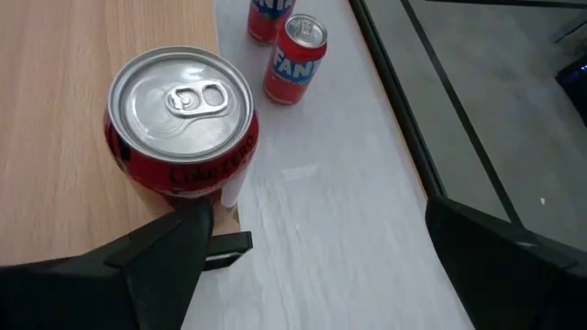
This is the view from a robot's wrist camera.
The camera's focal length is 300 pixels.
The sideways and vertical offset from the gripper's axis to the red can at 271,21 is five centimetres to the left and ten centimetres up.
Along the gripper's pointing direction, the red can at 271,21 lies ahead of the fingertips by forty-two centimetres.
